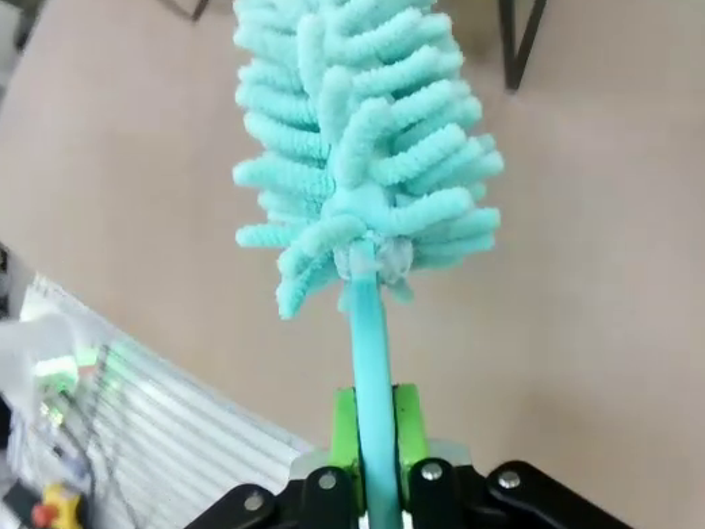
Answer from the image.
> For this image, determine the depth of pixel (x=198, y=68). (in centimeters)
Roughly 53.1 cm from the viewpoint.
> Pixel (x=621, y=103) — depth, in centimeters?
Approximately 38.1 cm.
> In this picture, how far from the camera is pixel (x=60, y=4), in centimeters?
It's roughly 65.1 cm from the lens.
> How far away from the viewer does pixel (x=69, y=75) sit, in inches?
Close to 24.3 in.
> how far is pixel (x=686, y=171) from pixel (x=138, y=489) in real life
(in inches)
About 34.2 in, straight-line.
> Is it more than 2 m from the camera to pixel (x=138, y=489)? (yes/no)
No
